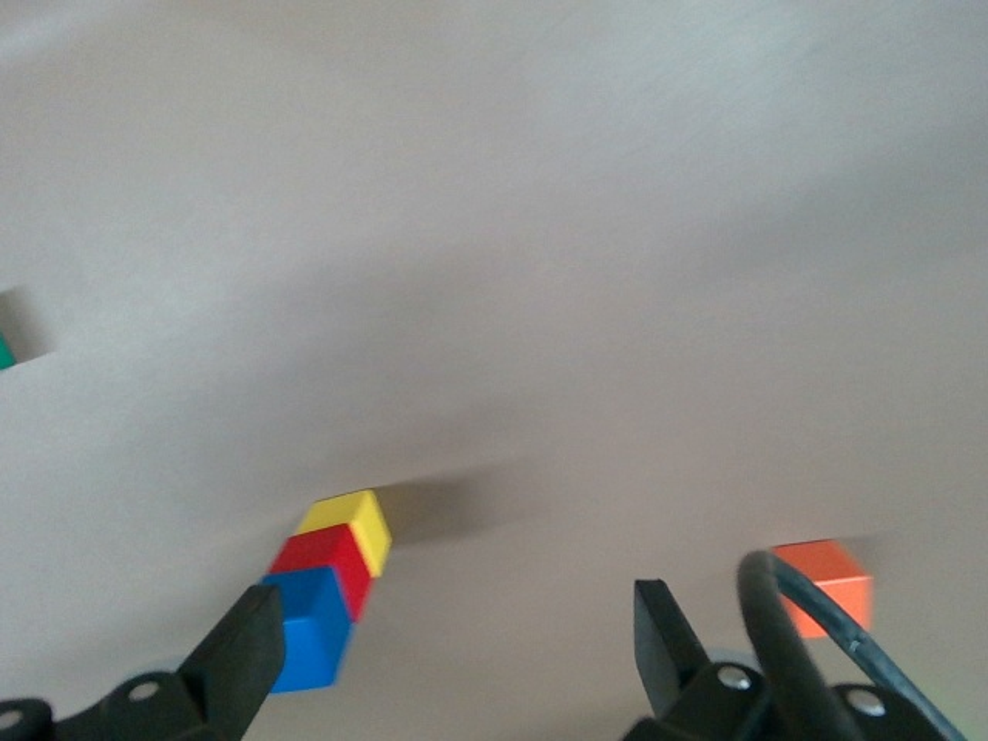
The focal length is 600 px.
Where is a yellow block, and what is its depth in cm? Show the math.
Position in the image: (358, 510)
Endpoints: (316, 502), (390, 543)
Span in the image = sqrt((390 - 316)^2 + (543 - 502)^2) = 85 px
Real span: about 6.6 cm
Distance from the camera = focal length * real span / span in the image = 600 * 6.6 / 85 = 46.6 cm
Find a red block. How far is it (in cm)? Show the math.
Position in the image: (331, 547)
Endpoints: (290, 538), (369, 583)
Span in the image = sqrt((369 - 290)^2 + (583 - 538)^2) = 91 px
Real span: about 6.4 cm
Distance from the camera = focal length * real span / span in the image = 600 * 6.4 / 91 = 42.2 cm
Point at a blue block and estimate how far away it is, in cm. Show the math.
Position in the image: (317, 621)
Endpoints: (304, 569), (314, 688)
Span in the image = sqrt((314 - 304)^2 + (688 - 569)^2) = 119 px
Real span: about 6.7 cm
Distance from the camera = focal length * real span / span in the image = 600 * 6.7 / 119 = 33.8 cm
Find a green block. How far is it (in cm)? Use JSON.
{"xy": [8, 362], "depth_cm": 43.3}
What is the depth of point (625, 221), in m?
0.402
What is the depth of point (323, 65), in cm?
37.3
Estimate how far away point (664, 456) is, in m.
0.455
